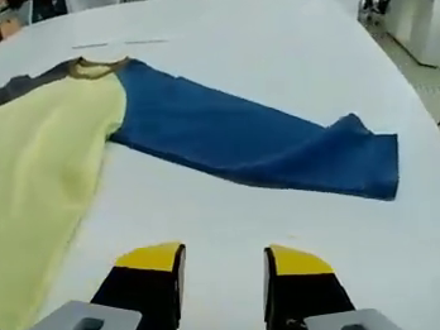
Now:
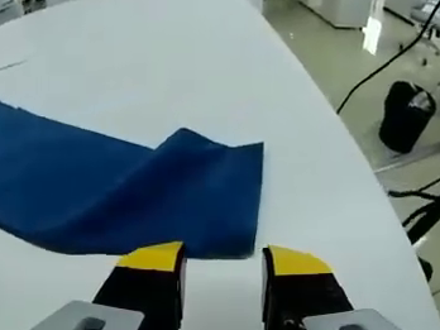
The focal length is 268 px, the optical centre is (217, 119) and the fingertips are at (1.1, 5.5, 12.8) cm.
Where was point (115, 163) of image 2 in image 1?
[290, 131]
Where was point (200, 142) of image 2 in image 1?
[359, 126]
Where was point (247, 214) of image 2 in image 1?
[386, 192]
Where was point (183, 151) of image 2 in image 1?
[349, 130]
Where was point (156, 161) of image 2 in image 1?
[328, 134]
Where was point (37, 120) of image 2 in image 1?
[200, 88]
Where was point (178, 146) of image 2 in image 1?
[346, 126]
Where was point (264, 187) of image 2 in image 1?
[400, 174]
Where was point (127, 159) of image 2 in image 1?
[301, 130]
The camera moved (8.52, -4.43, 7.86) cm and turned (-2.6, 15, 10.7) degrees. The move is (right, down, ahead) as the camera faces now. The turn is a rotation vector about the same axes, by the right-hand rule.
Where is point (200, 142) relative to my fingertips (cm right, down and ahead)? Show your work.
Same point in image 1: (359, 126)
Lens distortion: too large to triangulate
Depth by eye ≈ 20.8 cm
Right of the camera = (x − centre x) × depth ÷ focal length = (200 − 217) × 20.8 ÷ 268 = -1.3 cm
Down from the camera = (y − centre y) × depth ÷ focal length = (142 − 119) × 20.8 ÷ 268 = 1.8 cm
From the fingertips = (right, down, depth) − fingertips = (-1.3, 1.8, 20.8) − (1.1, 5.5, 12.8) = (-2.4, -3.7, 8.0) cm
Between the fingers? no
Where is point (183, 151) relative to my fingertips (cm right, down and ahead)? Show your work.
Same point in image 1: (349, 130)
Lens distortion: too large to triangulate
Depth by eye ≈ 20.0 cm
Right of the camera = (x − centre x) × depth ÷ focal length = (183 − 217) × 20.0 ÷ 268 = -2.5 cm
Down from the camera = (y − centre y) × depth ÷ focal length = (151 − 119) × 20.0 ÷ 268 = 2.4 cm
From the fingertips = (right, down, depth) − fingertips = (-2.5, 2.4, 20.0) − (1.1, 5.5, 12.8) = (-3.6, -3.1, 7.2) cm
Between the fingers? no
